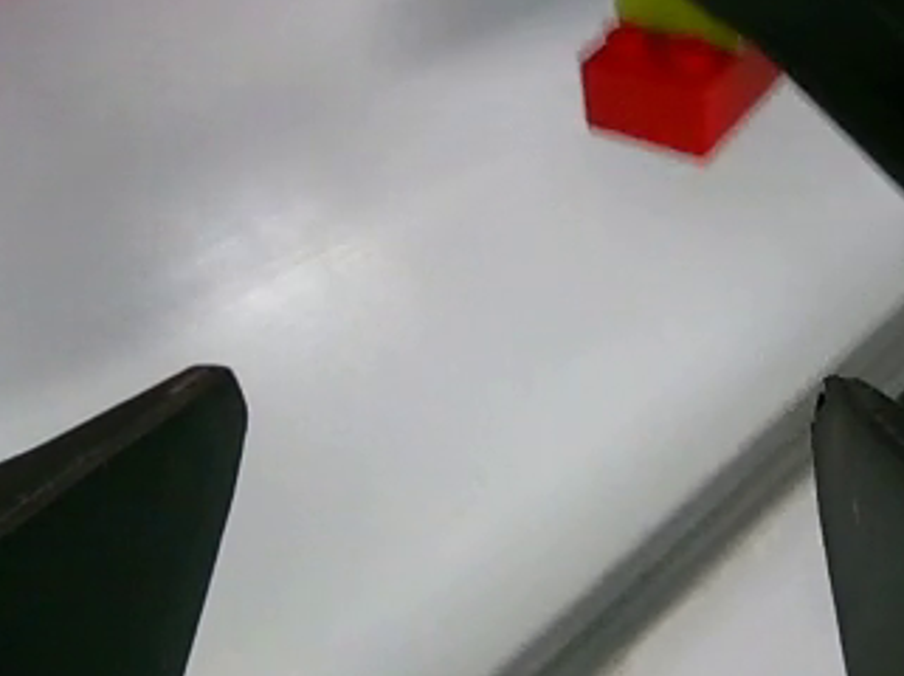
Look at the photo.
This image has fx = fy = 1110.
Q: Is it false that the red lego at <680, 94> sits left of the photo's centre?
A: Yes.
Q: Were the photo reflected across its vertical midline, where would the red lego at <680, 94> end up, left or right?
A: Left.
